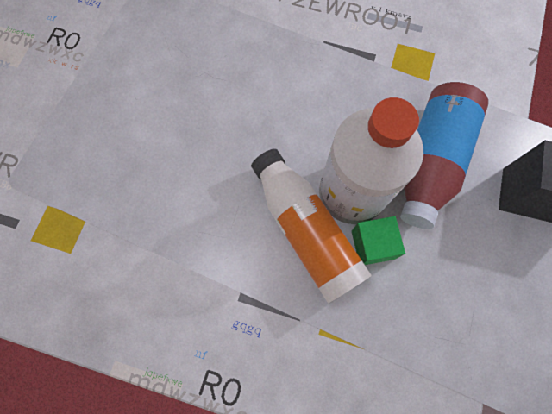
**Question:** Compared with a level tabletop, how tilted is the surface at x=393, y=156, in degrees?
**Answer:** 55 deg

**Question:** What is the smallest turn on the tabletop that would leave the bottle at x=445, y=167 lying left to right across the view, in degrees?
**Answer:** 67 deg

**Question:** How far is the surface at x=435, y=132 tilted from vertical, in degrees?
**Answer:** 55 deg

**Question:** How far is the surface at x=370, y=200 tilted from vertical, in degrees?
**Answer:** 0 deg

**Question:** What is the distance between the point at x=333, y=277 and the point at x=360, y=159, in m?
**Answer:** 0.106m

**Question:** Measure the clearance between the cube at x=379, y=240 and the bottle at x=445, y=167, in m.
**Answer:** 0.008m

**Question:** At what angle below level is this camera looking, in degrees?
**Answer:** 74 deg

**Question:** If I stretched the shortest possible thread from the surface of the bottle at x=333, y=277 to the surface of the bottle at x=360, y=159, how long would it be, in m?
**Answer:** 0.005m

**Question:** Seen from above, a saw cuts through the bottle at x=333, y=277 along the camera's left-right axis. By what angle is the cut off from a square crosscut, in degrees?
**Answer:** 32 deg

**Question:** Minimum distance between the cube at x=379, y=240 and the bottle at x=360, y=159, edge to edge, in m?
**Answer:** 0.005m

